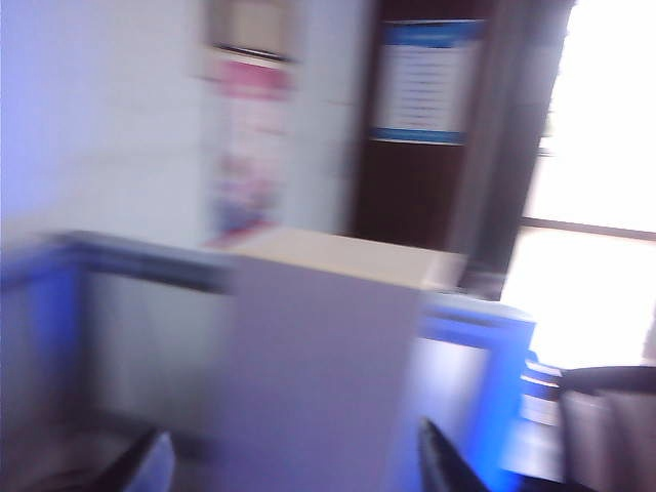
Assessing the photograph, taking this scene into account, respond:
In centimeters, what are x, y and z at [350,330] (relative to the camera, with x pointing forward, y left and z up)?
(40.4, -1.2, -7.3)

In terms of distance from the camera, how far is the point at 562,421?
2.503 ft

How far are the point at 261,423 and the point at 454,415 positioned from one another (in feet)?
0.720

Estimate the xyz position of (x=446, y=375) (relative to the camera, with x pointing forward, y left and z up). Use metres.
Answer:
(0.520, -0.122, -0.143)

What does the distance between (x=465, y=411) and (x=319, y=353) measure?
8.31 inches

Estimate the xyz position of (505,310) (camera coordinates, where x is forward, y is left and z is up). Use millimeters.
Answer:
(498, -180, -67)

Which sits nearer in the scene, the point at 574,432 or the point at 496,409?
the point at 496,409

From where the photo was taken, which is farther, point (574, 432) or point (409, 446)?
point (574, 432)

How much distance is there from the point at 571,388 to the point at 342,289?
0.575 m

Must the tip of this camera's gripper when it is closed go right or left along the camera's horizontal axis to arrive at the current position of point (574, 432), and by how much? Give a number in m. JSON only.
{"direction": "right", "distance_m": 0.400}

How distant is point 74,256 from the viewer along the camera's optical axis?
607 millimetres

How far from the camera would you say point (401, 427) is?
416 millimetres

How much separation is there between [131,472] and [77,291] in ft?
2.043

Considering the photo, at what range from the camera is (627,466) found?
2.533ft

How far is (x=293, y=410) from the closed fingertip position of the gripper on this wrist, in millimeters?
371

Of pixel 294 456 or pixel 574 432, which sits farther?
pixel 574 432

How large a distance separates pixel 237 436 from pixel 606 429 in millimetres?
645

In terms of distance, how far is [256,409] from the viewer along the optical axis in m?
0.459

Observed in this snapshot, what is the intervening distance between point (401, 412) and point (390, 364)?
0.048 m

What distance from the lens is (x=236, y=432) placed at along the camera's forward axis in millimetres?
474

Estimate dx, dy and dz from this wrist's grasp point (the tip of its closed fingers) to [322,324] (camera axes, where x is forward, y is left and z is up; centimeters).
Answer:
(31.7, 0.3, -3.1)

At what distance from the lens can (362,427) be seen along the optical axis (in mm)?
424

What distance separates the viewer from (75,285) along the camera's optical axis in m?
0.619

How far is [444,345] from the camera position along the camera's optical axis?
51.1cm
